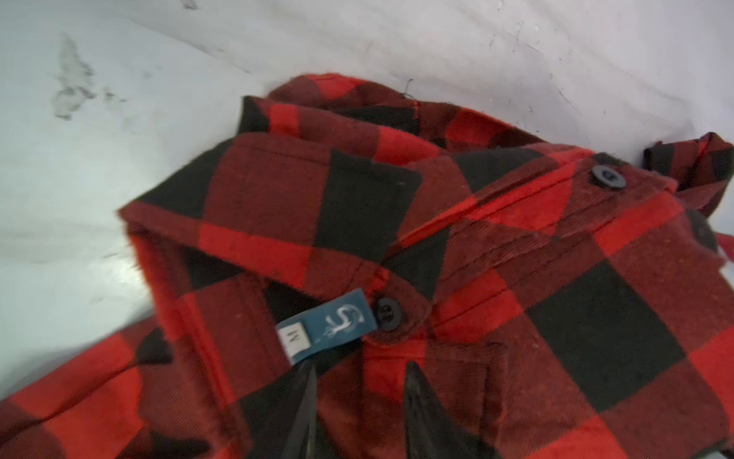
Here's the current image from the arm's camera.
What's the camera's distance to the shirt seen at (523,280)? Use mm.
The camera is 107 mm from the shirt seen at (523,280).
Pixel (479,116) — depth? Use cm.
That's 14.8 cm.
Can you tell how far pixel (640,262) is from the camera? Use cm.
10.2 cm.
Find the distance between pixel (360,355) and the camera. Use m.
0.109 m or so.
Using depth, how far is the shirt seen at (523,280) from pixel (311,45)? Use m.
Estimated: 0.137 m.
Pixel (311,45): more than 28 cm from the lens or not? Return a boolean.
false
